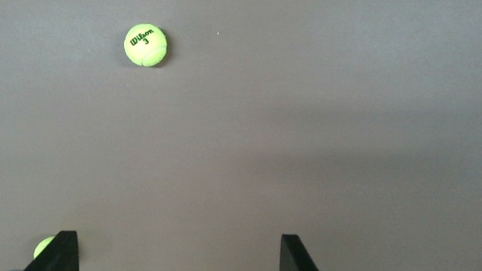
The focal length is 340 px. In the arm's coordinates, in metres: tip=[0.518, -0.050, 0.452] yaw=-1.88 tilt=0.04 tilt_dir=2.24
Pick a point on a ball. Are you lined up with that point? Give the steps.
Ball: at (146, 42)
Going straight down, the gripper lands at: (201, 126)
Offset right in the image ≈ -0.082 m
Offset up in the image ≈ 0.144 m
Image right, in the arm's axes = (cos(yaw), sin(yaw)) = (cos(-1.88), sin(-1.88)) = (-0.304, -0.953)
Image up, in the arm's axes = (-sin(yaw), cos(yaw)) = (0.953, -0.304)
Move = offset right × image right + offset up × image up = -0.082 × (-0.304, -0.953) + 0.144 × (0.953, -0.304) = (0.162, 0.034) m
Target = tip + move = (0.518, -0.050) + (0.162, 0.034) = (0.680, -0.016) m
Distance to move = √(0.162² + 0.034²) = 0.166 m
Lined up (within 0.02 m)? 0.166 ≥ 0.02, so no
